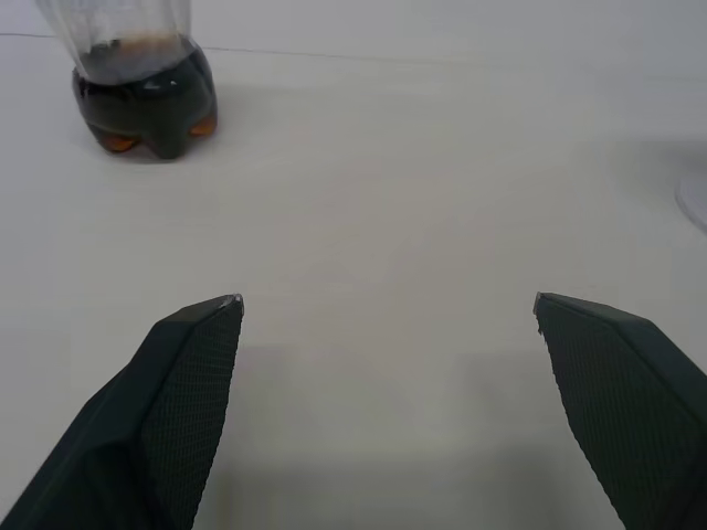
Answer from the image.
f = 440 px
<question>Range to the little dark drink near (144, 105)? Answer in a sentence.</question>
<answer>Seen from the camera, the little dark drink near (144, 105) lies at a depth of 18.2cm.</answer>
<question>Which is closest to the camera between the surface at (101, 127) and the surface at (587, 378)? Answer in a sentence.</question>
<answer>Depth-wise, of the surface at (101, 127) and the surface at (587, 378), the nearer is the surface at (587, 378).</answer>
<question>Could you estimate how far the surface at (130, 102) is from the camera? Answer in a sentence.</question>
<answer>Measured from the camera, the surface at (130, 102) is 18.0cm away.</answer>
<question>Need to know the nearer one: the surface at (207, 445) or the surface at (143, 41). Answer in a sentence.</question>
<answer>Between the surface at (207, 445) and the surface at (143, 41), the one more in the foreground is the surface at (207, 445).</answer>
